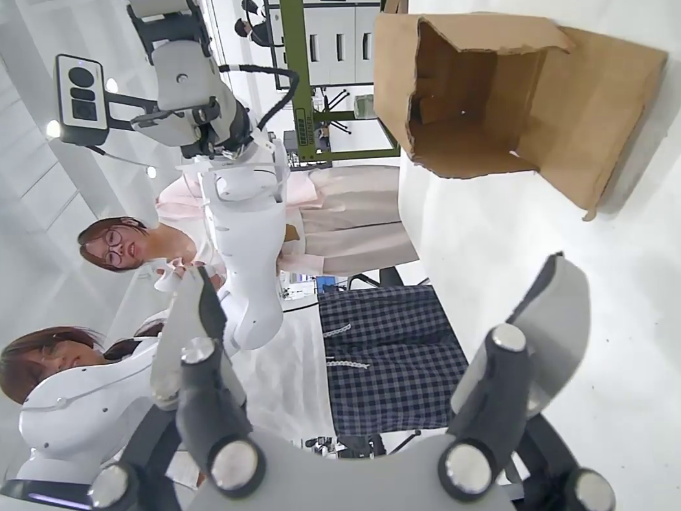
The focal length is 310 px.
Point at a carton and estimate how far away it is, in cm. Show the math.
Pixel: (542, 111)
Edge pixels: (483, 176), (529, 16)
Size in the image = √((529 - 483)² + (176 - 16)²) = 166 px
Physical size ≈ 9.0 cm
Depth = focal length × physical size / size in the image = 310 × 9.0 / 166 = 16.8 cm
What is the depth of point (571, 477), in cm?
6.6
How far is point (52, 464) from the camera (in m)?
0.344
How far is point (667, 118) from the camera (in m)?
0.114
